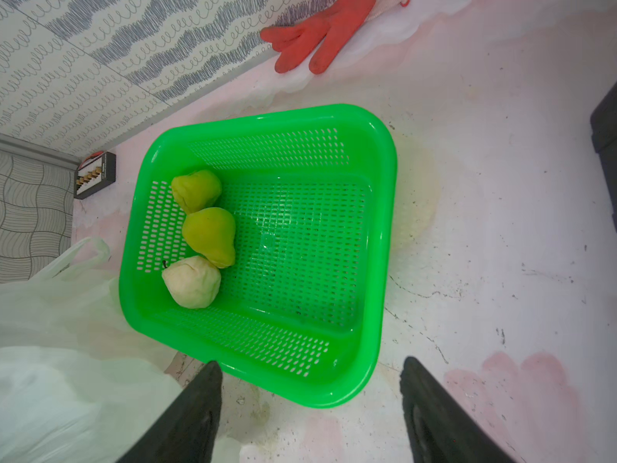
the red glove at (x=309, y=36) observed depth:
15 inches
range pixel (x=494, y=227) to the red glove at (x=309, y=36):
14 inches
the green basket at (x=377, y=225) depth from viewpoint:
9 inches
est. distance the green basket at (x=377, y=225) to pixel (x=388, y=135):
3 inches
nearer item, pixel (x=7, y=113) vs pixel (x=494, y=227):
Pixel (x=494, y=227)
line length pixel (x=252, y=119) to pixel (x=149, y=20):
11 inches
